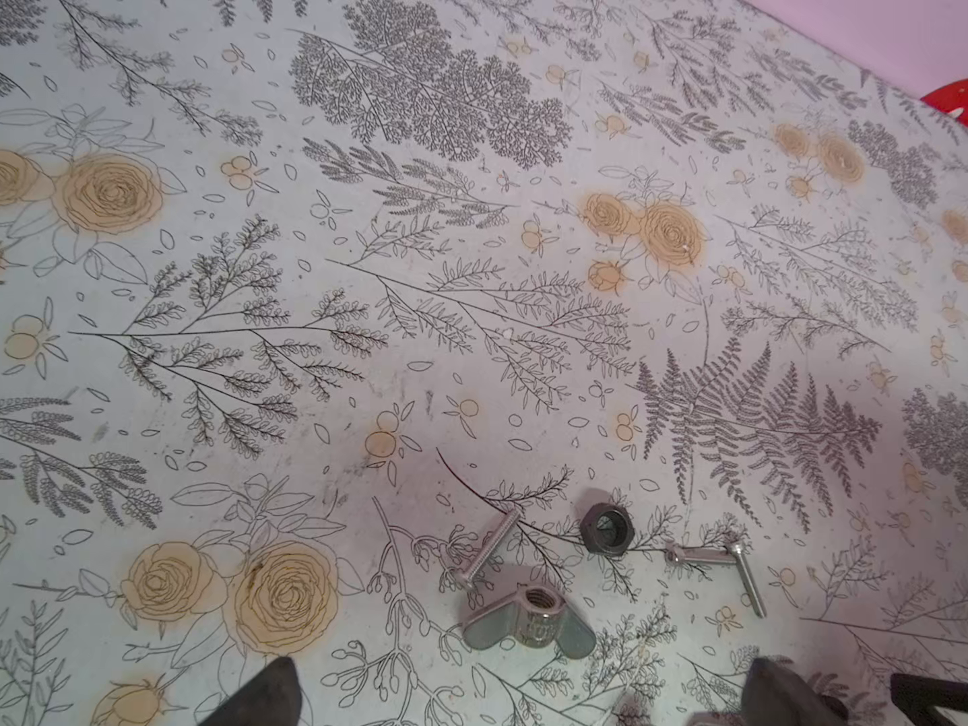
Prompt: Distance the end effector must still advance to draw even with the black hex nut, in centimetres?
Response: 10.2 centimetres

Prompt: Measure how far the silver screw at (x=463, y=576) is from the gripper's fingertips. Measure in centimetres.
Response: 9.4 centimetres

Prompt: Camera view: the black hex nut left or right of the gripper?
Response: right

